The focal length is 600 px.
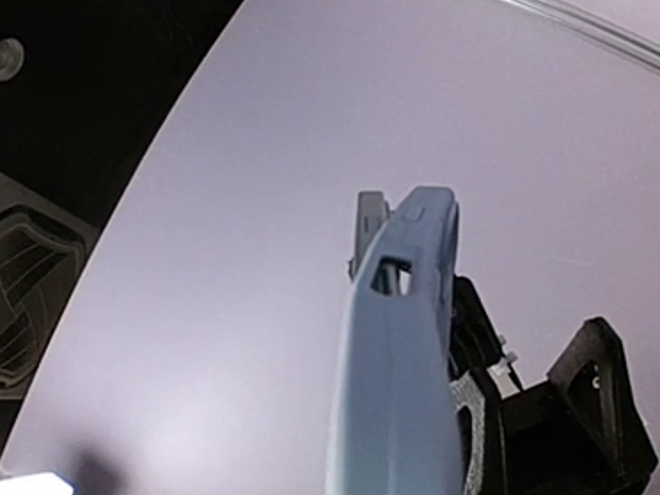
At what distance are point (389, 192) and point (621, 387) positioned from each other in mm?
618

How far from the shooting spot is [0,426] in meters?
2.990

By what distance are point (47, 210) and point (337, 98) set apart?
6.384ft

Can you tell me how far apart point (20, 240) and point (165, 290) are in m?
1.809

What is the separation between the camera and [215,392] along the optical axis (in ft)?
2.548

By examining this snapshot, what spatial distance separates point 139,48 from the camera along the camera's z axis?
270.0 centimetres

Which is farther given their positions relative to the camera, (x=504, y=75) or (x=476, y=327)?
(x=504, y=75)

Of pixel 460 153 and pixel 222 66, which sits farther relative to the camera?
pixel 222 66

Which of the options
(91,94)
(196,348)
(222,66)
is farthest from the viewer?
(91,94)

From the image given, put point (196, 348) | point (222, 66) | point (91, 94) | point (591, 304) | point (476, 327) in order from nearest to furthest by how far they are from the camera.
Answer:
point (476, 327)
point (591, 304)
point (196, 348)
point (222, 66)
point (91, 94)

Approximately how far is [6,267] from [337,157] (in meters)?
1.973

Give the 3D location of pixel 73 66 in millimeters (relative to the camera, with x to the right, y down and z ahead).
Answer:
(-1105, -758, 2341)

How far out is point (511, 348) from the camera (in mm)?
739

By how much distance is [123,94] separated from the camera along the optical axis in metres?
2.702

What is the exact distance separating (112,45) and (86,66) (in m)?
0.178

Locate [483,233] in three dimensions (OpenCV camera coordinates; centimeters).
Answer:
(20.3, -1.9, 77.9)

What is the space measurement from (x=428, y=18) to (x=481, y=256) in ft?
1.241

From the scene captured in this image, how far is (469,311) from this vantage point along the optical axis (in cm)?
29.8

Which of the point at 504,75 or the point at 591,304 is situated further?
the point at 504,75

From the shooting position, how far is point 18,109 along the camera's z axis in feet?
6.965

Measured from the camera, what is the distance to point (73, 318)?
829 millimetres

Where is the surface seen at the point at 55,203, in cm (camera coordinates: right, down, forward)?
(-118.8, -18.6, 242.4)

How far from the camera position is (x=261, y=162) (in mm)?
845
